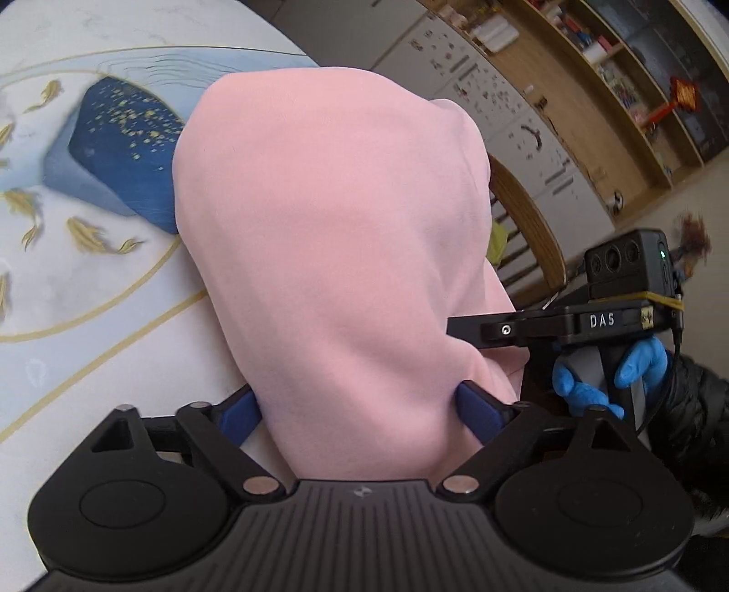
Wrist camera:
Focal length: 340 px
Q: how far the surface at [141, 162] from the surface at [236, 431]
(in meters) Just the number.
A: 0.197
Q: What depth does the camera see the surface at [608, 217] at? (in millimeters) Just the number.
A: 1521
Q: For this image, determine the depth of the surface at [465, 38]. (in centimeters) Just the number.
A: 144.2
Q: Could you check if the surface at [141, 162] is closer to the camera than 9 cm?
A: No
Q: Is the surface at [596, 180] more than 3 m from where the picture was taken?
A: No
